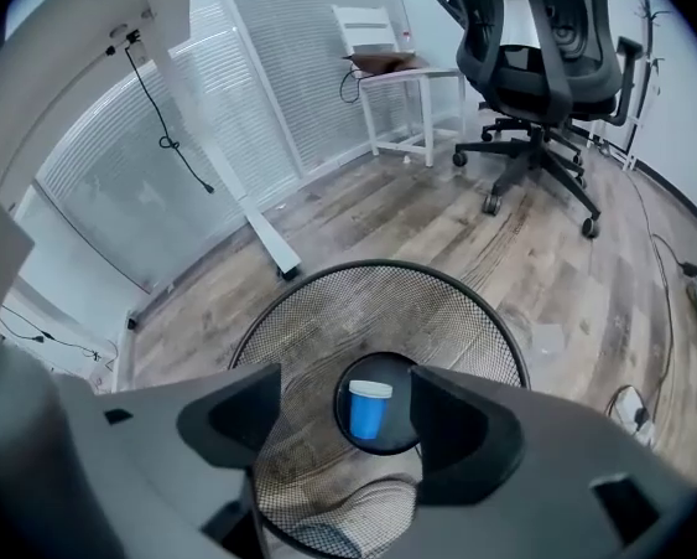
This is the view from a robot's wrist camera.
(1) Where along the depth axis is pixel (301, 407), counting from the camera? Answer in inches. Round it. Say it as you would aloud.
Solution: thirteen inches
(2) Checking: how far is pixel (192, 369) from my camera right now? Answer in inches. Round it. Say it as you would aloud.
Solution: seventeen inches
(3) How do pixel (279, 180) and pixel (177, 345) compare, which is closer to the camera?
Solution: pixel (177, 345)
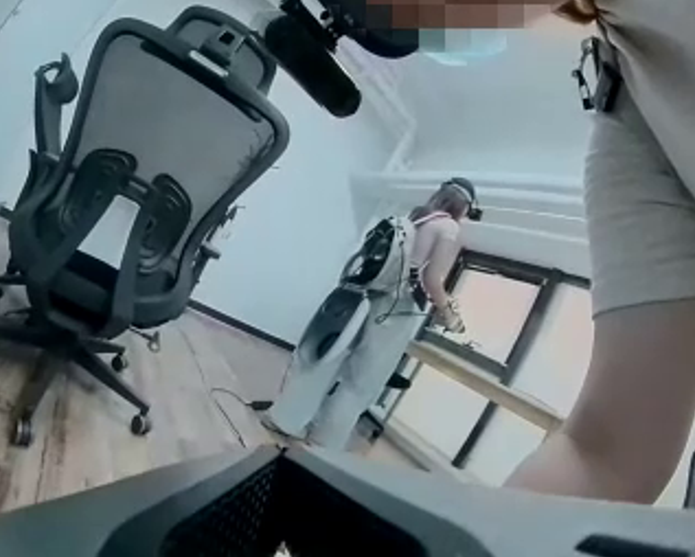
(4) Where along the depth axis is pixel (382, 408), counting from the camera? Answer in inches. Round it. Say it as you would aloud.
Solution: one hundred sixteen inches
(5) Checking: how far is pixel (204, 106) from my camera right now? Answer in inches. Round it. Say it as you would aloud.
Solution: twenty-six inches
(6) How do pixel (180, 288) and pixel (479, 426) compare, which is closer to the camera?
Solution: pixel (180, 288)
